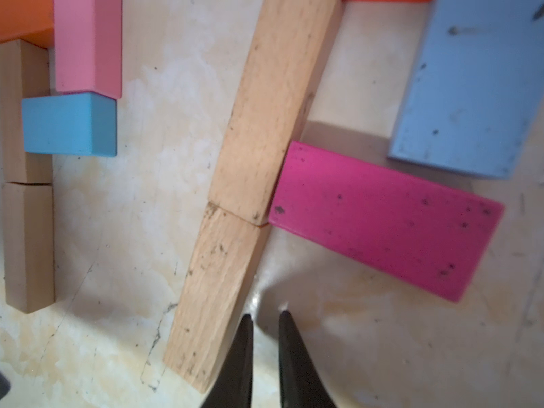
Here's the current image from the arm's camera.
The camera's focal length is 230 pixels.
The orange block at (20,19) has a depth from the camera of 115 mm.
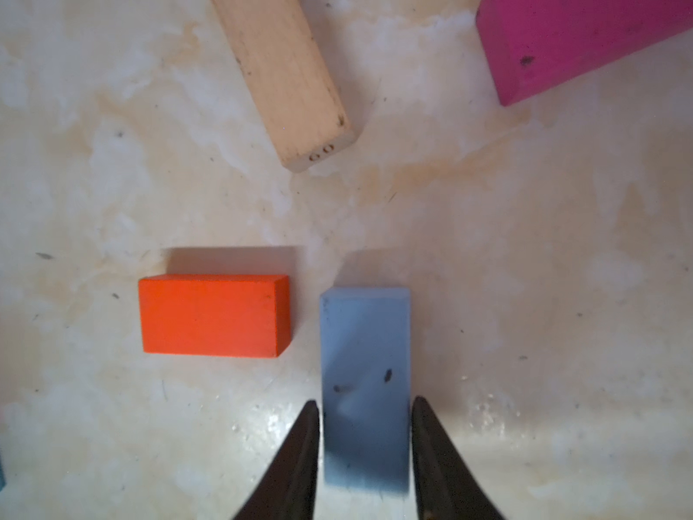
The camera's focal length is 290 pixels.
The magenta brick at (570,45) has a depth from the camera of 76 mm.
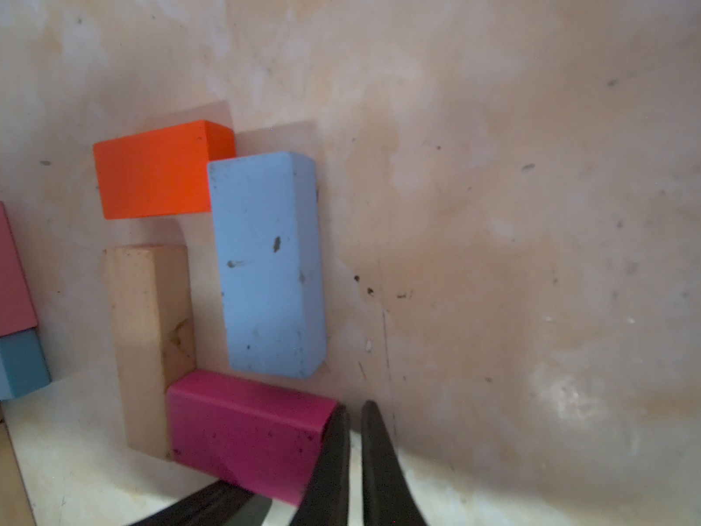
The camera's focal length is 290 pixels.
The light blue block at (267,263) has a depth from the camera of 84 mm.
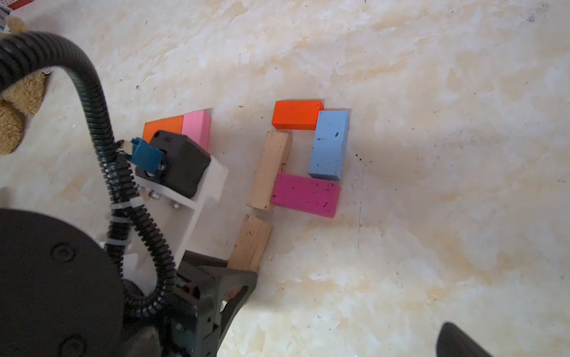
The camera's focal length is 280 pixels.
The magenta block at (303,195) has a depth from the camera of 259 mm.
